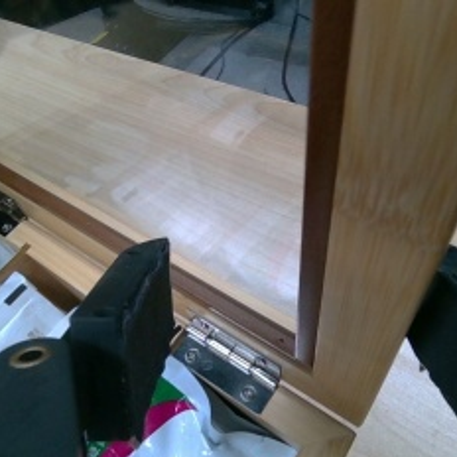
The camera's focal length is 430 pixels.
What does the hinge measure across? Answer: approximately 0.017 meters
i need the depth for the hinge Answer: approximately 0.145 meters
wondering how long the hinge is Answer: approximately 0.038 meters
